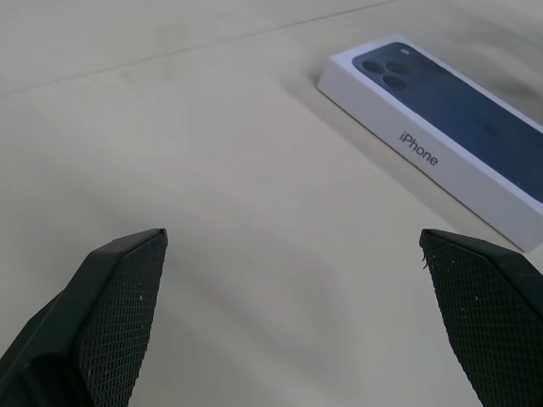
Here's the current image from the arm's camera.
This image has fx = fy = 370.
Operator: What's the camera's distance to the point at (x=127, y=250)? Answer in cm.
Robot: 7.6
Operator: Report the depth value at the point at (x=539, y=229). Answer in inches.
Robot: 8.4
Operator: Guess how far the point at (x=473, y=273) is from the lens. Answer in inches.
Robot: 3.1
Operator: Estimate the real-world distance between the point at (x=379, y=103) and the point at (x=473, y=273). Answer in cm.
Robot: 19.0
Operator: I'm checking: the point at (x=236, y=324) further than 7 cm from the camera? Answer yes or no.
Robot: Yes.
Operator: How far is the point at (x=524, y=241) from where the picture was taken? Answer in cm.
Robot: 22.1
